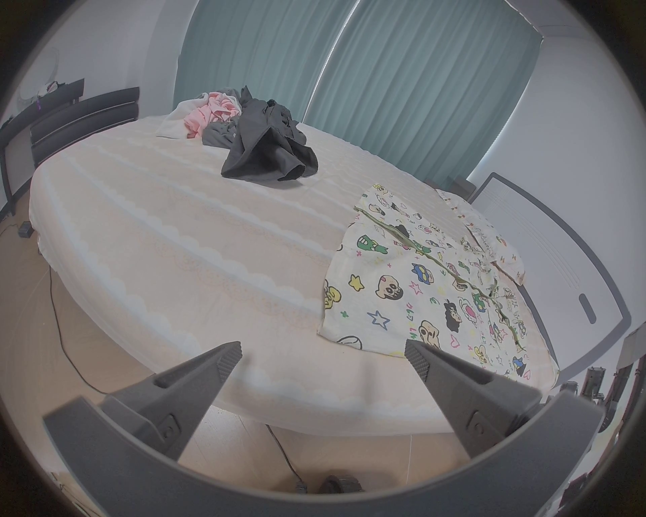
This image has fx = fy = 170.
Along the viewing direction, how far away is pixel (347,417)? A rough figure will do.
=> 4 inches
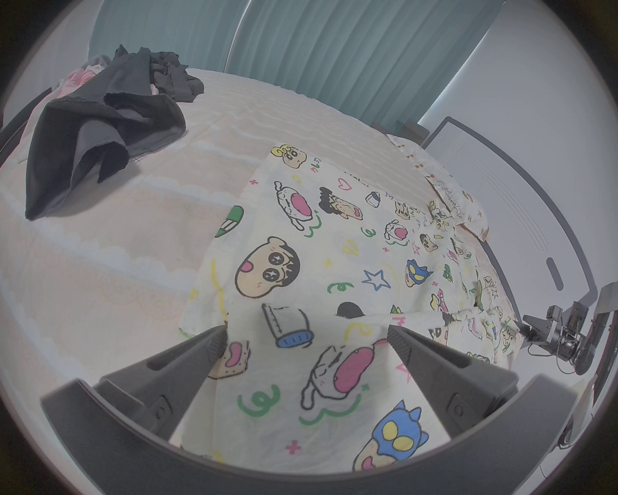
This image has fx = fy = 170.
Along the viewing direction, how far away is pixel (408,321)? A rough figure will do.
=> 5 inches
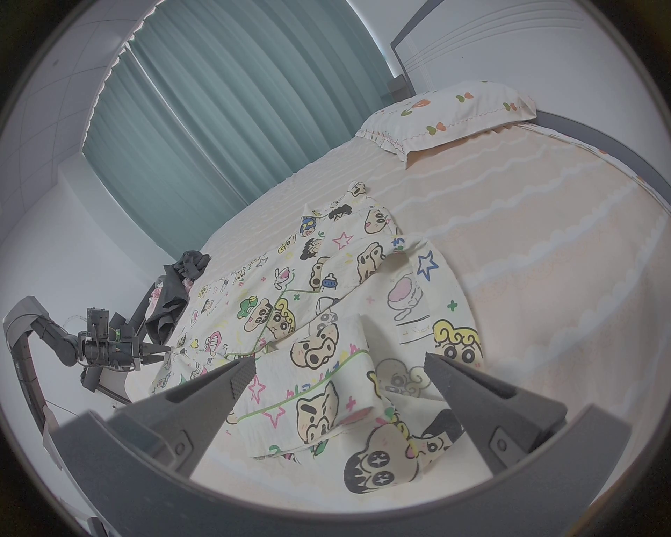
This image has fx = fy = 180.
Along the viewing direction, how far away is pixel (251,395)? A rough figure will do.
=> 6 inches
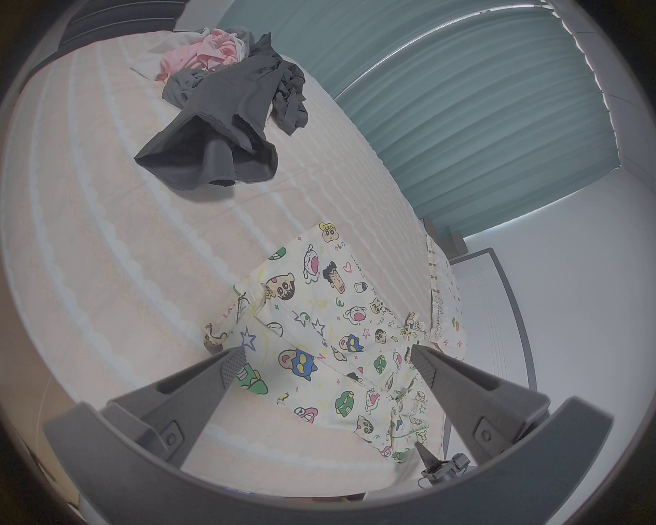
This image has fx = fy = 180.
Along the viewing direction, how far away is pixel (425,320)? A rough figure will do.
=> 25 inches
